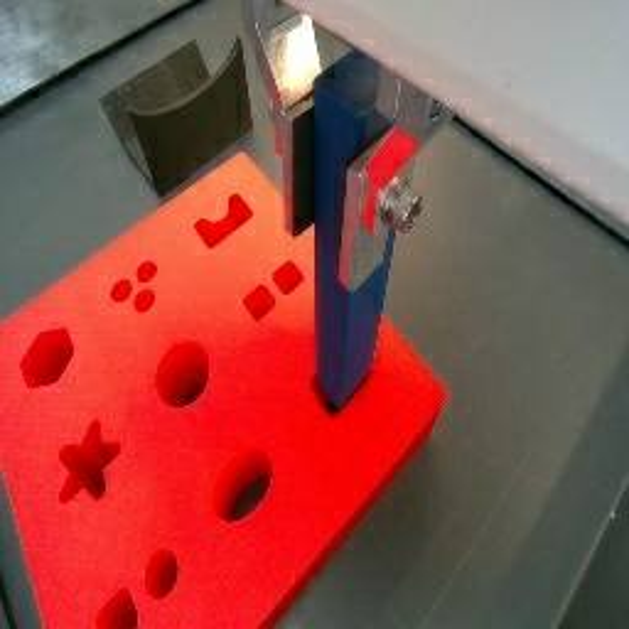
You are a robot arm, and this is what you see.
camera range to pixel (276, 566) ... 20.1 cm.
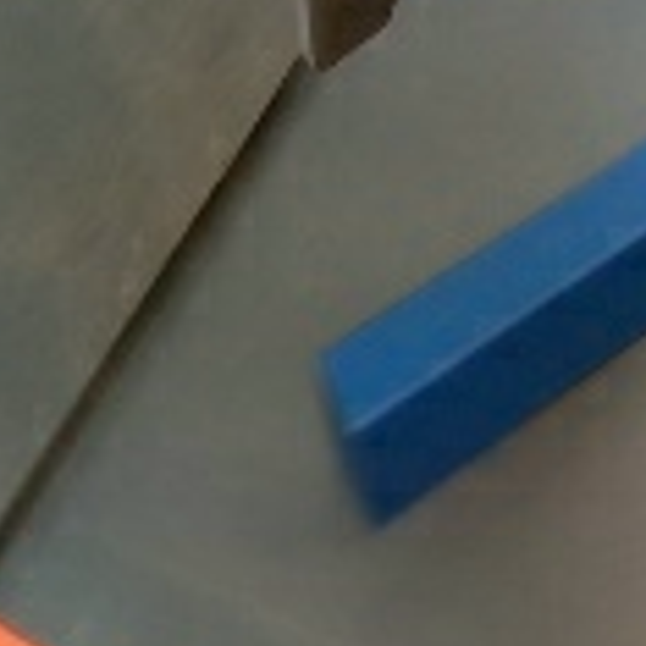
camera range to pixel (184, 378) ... 24.8 cm.
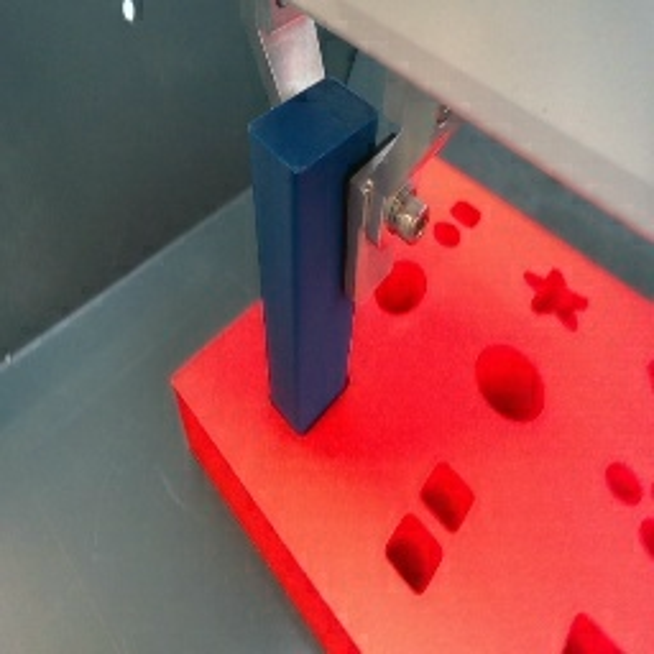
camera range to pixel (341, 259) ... 13.4 cm.
